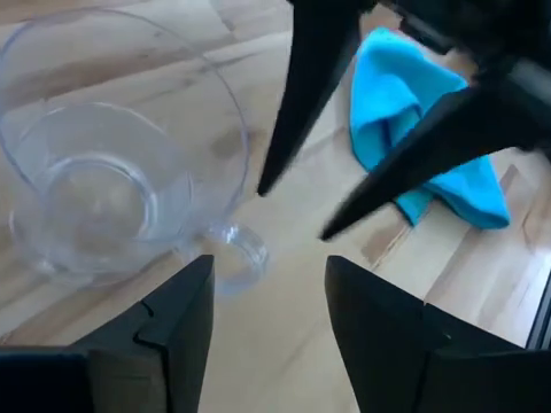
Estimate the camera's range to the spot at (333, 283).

98 mm

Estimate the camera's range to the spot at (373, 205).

121 mm

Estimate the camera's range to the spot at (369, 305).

79 mm

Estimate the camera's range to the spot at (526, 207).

425 mm

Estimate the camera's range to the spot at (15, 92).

170 mm

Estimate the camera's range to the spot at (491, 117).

109 mm

